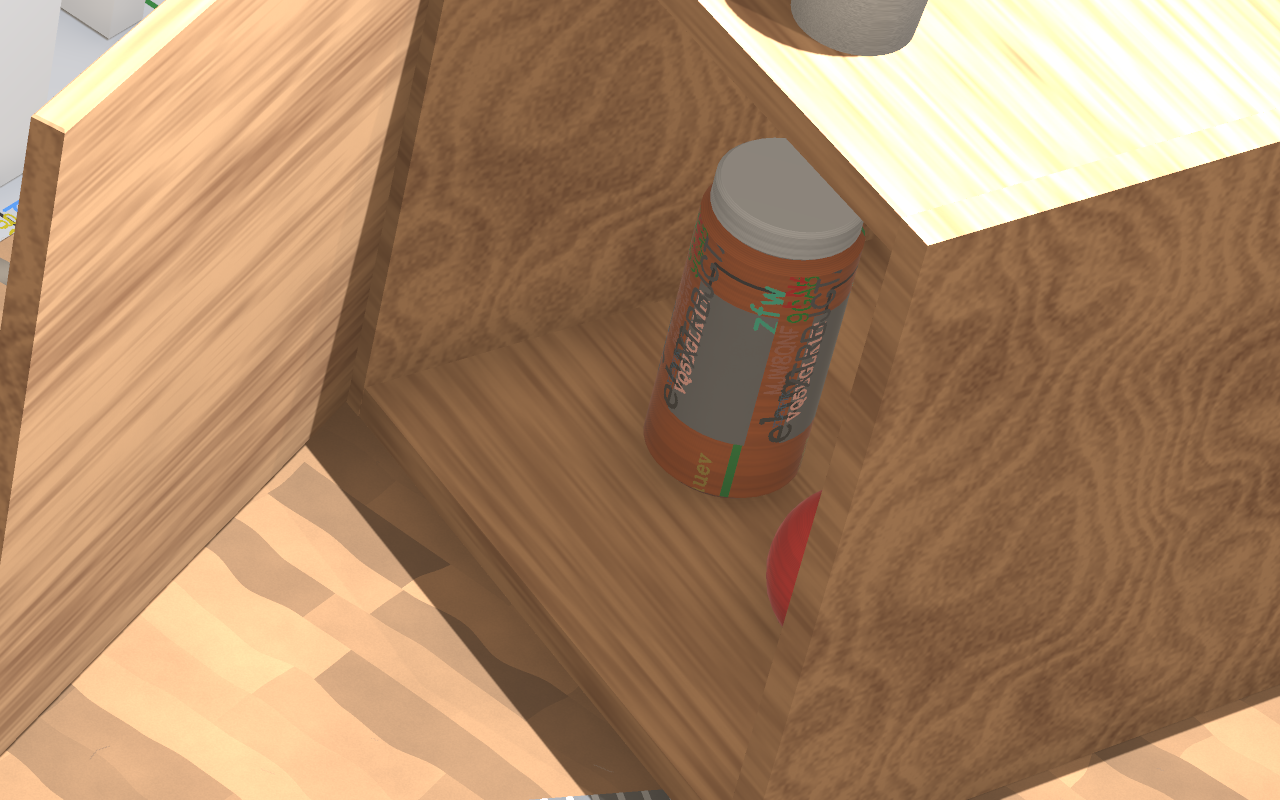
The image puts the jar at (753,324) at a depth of 212 cm.
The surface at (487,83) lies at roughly 211 cm from the camera.
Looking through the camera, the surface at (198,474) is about 208 cm away.
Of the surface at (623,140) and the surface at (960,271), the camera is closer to the surface at (960,271).
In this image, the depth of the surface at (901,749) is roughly 205 cm.
